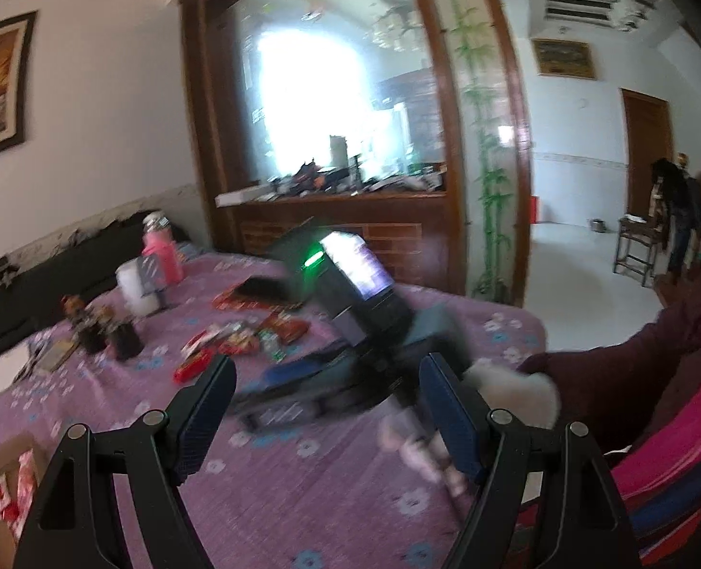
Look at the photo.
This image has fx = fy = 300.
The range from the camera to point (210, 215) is 5.6 ft.
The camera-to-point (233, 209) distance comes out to 5.0 ft.
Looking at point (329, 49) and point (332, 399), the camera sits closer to point (332, 399).
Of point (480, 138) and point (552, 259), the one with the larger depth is point (552, 259).
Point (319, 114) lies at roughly 6.4 ft from the camera.
